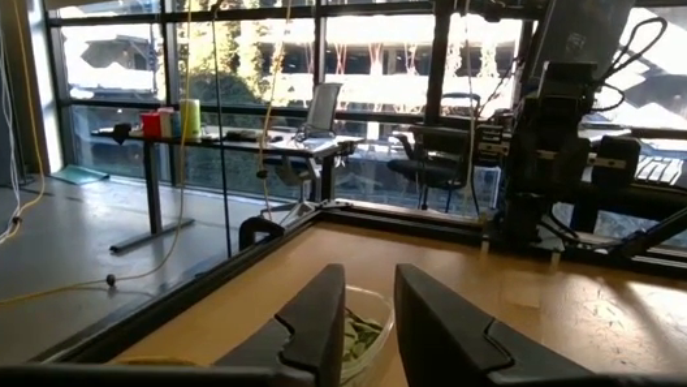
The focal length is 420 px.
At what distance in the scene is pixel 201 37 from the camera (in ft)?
10.476

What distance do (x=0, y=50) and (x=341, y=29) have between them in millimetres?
2524

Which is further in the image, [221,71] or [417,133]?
[221,71]

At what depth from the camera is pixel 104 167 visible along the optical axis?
12.235 feet

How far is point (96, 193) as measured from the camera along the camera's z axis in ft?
11.179

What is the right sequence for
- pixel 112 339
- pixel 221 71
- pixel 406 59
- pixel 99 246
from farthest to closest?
pixel 221 71 → pixel 406 59 → pixel 99 246 → pixel 112 339

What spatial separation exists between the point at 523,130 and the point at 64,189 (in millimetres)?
3947

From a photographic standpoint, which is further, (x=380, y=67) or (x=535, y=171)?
(x=380, y=67)

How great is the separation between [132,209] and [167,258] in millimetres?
1022

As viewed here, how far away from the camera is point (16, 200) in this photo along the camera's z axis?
121.98 inches

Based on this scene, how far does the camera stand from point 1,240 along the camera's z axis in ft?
7.756

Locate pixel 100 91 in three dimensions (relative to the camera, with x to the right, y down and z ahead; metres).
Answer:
(-2.117, -0.886, 3.567)

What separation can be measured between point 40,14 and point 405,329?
14.519ft

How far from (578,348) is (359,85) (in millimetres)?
2723

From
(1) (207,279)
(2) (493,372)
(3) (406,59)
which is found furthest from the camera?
(3) (406,59)

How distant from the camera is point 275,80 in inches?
123.34

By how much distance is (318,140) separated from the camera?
2294 millimetres

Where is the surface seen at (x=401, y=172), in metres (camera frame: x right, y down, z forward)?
(0.369, -0.132, 2.755)

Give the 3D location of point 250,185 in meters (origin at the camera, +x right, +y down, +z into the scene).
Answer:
(-0.728, -0.059, 3.252)

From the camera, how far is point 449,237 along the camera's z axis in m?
0.739

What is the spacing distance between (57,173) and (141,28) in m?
1.547

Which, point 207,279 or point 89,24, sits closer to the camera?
point 207,279

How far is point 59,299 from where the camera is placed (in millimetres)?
1826
